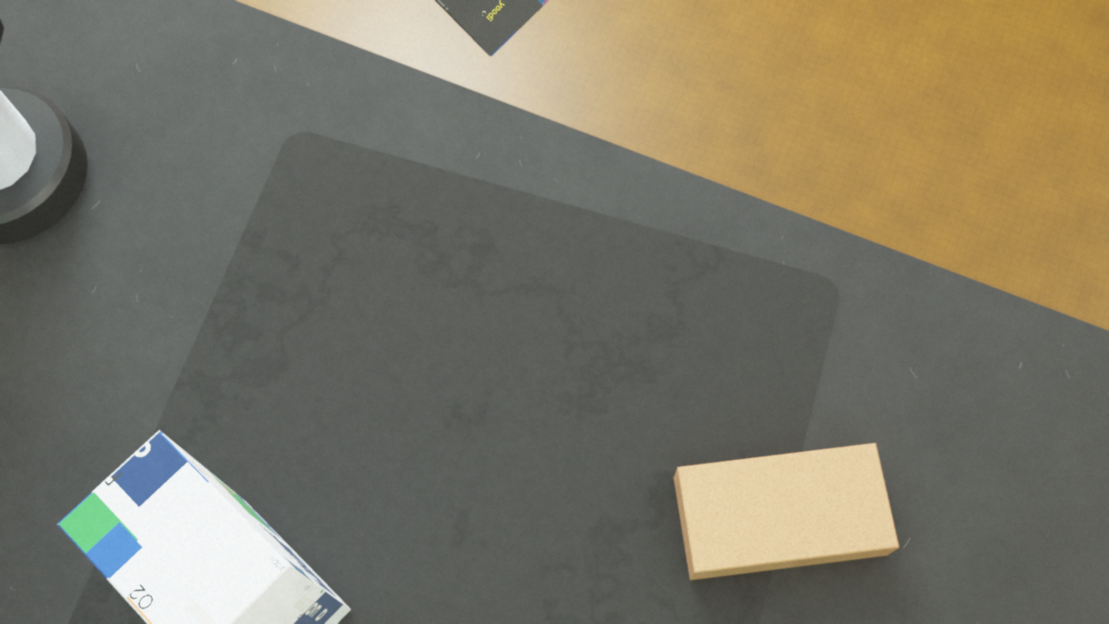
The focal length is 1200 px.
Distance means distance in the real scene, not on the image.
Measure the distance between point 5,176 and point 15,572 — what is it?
0.245 m

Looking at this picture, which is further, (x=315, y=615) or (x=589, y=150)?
(x=589, y=150)

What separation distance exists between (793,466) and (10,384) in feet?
1.591

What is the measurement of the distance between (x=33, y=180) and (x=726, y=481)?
1.552ft

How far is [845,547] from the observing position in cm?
67.8

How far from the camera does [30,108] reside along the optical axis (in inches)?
30.70

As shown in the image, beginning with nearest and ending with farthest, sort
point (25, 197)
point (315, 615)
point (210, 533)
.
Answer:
point (210, 533)
point (315, 615)
point (25, 197)

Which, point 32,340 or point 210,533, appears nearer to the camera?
point 210,533

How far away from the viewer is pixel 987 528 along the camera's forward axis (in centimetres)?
71.0

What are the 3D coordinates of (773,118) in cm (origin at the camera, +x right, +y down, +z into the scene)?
(28.8, -25.4, 157.1)

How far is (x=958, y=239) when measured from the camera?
59.28 inches

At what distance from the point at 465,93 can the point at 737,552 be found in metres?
0.360

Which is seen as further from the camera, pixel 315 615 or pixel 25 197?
pixel 25 197

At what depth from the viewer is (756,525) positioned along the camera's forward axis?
683mm

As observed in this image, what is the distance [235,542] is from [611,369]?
27.8 centimetres

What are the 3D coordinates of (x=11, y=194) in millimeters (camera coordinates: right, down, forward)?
(-344, -75, 758)

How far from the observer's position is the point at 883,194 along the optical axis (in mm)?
1529

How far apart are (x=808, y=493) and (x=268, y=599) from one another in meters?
0.311

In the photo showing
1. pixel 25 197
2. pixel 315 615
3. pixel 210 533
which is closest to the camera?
pixel 210 533

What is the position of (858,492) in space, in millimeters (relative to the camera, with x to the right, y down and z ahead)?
(175, 104, 689)

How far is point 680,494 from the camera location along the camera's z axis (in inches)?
27.40

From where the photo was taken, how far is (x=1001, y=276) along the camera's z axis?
1.487 metres

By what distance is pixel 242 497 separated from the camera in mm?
722
